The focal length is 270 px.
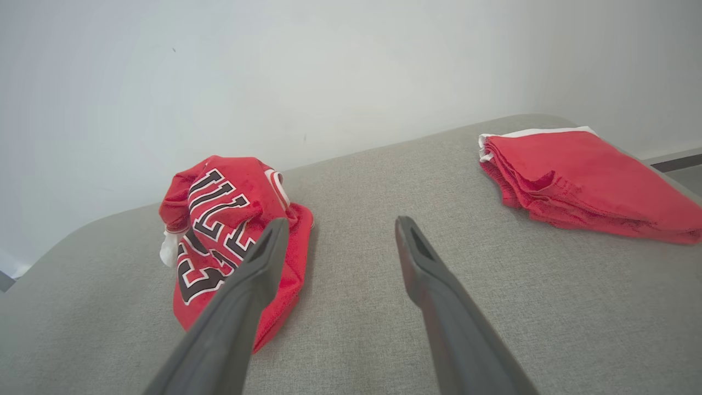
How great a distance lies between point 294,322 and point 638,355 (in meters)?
0.26

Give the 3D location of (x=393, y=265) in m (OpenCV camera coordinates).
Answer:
(0.042, 0.049, 0.264)

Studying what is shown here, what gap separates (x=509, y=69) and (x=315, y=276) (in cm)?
57.9

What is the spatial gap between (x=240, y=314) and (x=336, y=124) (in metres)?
0.59

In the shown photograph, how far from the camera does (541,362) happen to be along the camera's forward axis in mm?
181

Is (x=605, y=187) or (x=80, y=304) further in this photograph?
(x=80, y=304)

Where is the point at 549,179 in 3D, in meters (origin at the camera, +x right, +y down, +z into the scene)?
(0.175, -0.032, 0.230)

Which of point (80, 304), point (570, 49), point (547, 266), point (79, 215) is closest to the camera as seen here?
point (547, 266)

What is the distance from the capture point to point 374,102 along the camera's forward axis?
0.58 metres

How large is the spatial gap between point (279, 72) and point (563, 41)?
57.1 cm

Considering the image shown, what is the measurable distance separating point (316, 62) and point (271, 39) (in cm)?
9.3

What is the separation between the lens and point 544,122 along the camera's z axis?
0.43 metres

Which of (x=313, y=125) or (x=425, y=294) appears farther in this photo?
(x=313, y=125)

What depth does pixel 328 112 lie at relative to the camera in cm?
59.0

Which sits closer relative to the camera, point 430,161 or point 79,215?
point 430,161

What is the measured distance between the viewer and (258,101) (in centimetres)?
57.4

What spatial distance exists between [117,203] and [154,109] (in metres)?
0.33

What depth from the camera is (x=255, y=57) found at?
20.58 inches

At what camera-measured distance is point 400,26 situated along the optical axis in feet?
1.63

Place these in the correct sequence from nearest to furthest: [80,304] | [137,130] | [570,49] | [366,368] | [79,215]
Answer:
[366,368] → [80,304] → [570,49] → [137,130] → [79,215]

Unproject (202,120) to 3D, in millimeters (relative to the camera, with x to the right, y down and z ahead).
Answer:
(-337, -216, 595)

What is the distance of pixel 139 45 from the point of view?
1.653 feet

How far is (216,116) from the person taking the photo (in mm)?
591
